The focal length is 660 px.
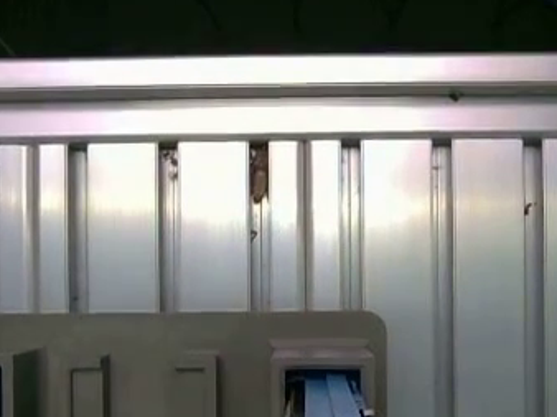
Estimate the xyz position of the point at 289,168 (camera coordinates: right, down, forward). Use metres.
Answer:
(0.005, -0.017, 0.289)

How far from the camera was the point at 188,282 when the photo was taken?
0.285 meters

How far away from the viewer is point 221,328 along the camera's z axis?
10.75 inches

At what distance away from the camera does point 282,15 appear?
1.146 metres

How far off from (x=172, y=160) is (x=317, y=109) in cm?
6.8

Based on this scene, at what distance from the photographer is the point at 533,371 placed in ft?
0.902

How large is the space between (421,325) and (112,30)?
1009 millimetres

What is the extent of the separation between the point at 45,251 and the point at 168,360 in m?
0.074

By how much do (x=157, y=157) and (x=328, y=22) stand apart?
0.906 meters

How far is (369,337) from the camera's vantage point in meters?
0.273

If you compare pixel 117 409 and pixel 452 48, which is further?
pixel 452 48

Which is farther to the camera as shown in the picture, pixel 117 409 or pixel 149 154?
pixel 149 154

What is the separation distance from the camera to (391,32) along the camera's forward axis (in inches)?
44.62

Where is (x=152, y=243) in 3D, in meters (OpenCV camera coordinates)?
(-0.055, 0.015, 0.287)

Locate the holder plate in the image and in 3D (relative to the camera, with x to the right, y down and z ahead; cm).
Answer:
(144, 351), at (-5.6, 6.1, 27.3)

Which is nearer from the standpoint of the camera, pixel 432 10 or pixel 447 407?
pixel 447 407

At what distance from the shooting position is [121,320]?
0.276 meters

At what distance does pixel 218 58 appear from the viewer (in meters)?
0.295
